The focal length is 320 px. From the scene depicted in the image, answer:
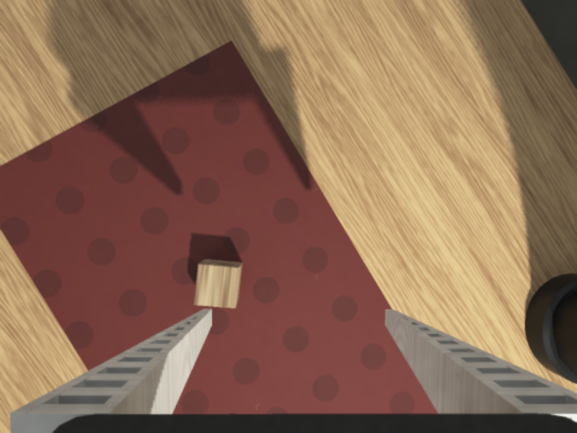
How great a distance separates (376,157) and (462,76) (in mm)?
106

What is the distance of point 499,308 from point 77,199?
358mm

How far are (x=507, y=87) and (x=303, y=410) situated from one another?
326 mm

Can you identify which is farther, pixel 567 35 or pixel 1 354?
pixel 567 35

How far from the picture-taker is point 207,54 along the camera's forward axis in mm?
261

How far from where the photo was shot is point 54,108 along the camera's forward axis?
9.92 inches

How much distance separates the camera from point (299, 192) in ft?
0.866

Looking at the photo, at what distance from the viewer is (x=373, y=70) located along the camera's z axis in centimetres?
27.2

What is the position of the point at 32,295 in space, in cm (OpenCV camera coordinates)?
(-19.7, 6.1, 24.7)

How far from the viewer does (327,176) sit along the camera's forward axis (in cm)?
26.7

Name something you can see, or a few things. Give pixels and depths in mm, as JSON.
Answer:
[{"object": "block", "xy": [217, 283], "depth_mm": 228}]

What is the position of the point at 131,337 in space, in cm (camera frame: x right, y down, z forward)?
(-12.3, 9.5, 25.1)

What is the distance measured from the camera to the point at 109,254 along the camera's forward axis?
251 millimetres

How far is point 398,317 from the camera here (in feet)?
0.475

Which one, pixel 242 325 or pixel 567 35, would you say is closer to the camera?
pixel 242 325

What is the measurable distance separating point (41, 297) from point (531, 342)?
0.400 meters

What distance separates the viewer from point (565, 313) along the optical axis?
251mm
